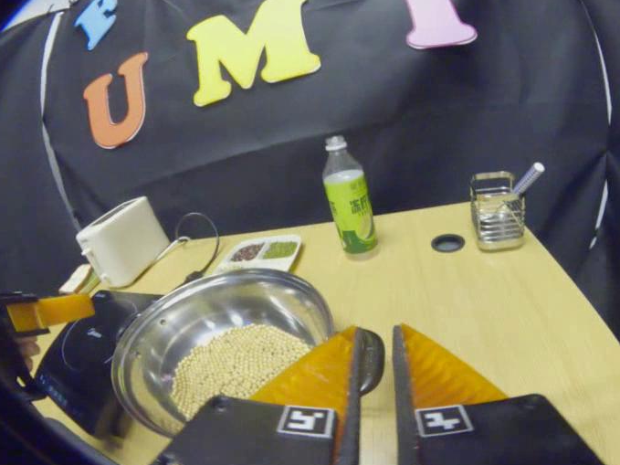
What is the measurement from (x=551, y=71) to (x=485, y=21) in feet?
0.70

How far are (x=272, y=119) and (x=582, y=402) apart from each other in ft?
2.65

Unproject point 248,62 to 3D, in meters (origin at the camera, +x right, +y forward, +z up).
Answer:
(-0.185, 0.628, 0.482)

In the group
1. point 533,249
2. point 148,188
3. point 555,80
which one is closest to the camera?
point 533,249

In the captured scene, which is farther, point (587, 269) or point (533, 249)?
point (587, 269)

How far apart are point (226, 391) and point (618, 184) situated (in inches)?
37.06

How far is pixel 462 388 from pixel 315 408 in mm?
51

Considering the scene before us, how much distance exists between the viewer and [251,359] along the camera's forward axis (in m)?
0.31

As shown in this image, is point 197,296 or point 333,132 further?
point 333,132

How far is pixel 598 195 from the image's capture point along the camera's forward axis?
51.2 cm

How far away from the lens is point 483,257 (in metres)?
0.37

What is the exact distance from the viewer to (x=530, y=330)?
22.6 centimetres

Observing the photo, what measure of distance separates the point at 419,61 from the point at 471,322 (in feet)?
2.00

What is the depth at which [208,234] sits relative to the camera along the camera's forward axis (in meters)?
0.87

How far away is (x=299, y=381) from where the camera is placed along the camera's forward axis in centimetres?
9.7

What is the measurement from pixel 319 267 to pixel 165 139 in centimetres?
64.5

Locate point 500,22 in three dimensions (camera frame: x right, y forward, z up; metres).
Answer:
(0.409, 0.403, 0.566)

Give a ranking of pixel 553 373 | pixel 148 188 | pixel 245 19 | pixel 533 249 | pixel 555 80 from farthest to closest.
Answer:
pixel 148 188 > pixel 245 19 > pixel 555 80 > pixel 533 249 > pixel 553 373

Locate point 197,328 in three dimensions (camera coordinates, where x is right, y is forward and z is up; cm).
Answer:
(-15.6, 35.4, -14.3)

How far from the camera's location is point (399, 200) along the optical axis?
701 millimetres

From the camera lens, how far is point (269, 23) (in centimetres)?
56.6

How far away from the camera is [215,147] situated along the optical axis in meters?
0.75

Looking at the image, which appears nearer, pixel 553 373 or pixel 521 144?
pixel 553 373
